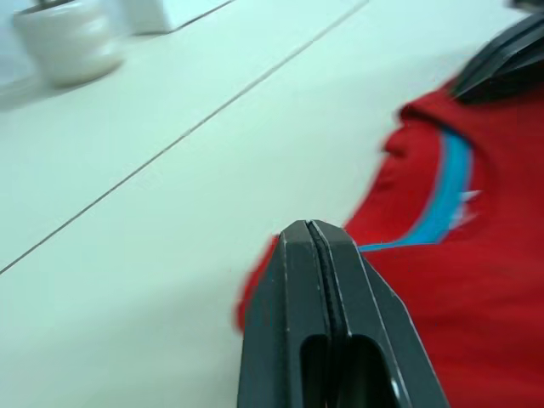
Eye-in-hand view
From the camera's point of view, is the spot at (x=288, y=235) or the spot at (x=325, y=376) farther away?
spot at (x=288, y=235)
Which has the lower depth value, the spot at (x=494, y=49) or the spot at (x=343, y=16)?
spot at (x=494, y=49)
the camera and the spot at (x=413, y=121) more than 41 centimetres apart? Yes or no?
no
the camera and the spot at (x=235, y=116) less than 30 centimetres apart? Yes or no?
yes
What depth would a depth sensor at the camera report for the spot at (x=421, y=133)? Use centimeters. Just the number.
17.4
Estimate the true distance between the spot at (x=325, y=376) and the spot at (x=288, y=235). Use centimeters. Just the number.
3.2
